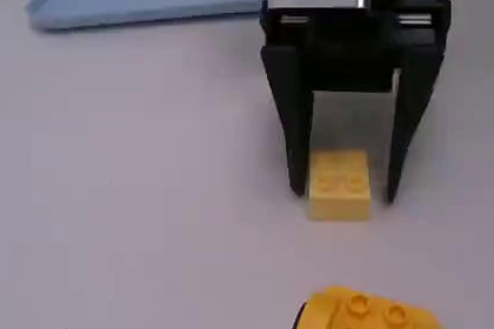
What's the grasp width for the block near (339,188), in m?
0.032 m

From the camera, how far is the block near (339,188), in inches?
9.8 in

